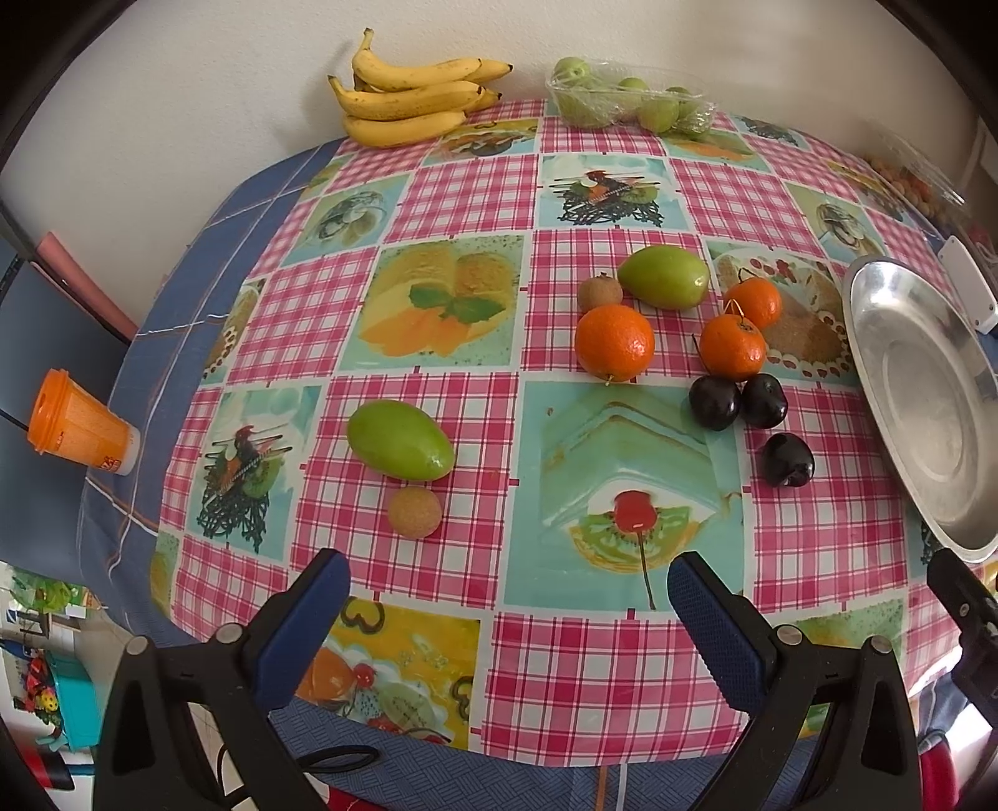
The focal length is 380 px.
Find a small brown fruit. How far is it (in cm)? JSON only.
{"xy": [413, 508], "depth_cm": 16.9}
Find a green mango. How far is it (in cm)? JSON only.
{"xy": [390, 435], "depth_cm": 17.1}
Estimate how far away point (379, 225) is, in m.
0.287
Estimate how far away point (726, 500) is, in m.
0.162
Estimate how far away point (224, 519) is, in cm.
20.5
